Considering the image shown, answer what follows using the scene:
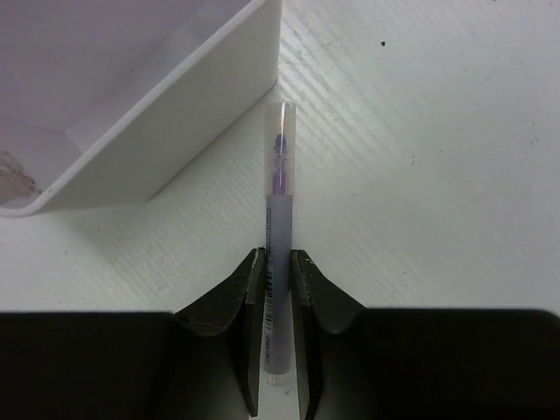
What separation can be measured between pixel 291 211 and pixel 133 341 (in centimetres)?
11.6

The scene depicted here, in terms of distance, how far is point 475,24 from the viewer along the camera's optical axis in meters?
0.15

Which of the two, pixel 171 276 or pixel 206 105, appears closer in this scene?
pixel 206 105

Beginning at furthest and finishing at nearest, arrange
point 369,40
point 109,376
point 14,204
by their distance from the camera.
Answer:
point 369,40
point 14,204
point 109,376

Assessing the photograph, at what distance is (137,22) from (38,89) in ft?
0.14

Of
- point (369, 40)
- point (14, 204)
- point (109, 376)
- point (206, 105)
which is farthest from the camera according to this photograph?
point (369, 40)

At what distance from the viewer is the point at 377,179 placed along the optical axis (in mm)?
149

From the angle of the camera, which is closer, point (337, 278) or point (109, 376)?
point (109, 376)

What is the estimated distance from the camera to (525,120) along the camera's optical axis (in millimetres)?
148

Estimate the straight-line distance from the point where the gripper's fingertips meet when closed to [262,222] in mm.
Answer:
16

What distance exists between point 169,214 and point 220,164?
0.03 m

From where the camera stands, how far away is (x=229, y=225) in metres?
0.15

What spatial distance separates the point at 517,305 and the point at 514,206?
4.4 cm

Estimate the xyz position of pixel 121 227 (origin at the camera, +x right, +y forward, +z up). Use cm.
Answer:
(-6.8, 15.0, -0.8)

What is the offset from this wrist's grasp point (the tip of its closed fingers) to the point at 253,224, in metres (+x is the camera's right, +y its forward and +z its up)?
(-0.010, 0.001, 0.014)

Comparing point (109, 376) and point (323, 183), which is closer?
point (109, 376)

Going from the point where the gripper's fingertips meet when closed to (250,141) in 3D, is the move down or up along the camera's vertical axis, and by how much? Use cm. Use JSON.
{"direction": "up", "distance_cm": 5.0}

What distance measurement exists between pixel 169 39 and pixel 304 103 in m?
0.06

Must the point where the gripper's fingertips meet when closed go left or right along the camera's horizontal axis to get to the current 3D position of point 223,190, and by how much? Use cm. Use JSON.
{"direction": "left", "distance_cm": 2.3}

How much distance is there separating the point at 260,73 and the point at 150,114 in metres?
0.05

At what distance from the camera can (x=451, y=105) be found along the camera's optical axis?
5.82 inches

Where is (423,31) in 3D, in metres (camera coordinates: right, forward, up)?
(0.063, 0.147, 0.077)

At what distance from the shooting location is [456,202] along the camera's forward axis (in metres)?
0.15

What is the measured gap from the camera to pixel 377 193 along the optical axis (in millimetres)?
149

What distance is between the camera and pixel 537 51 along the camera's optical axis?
0.483 feet

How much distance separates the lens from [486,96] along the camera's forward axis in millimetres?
148

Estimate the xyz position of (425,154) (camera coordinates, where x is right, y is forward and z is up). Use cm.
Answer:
(6.4, 14.8, 2.3)
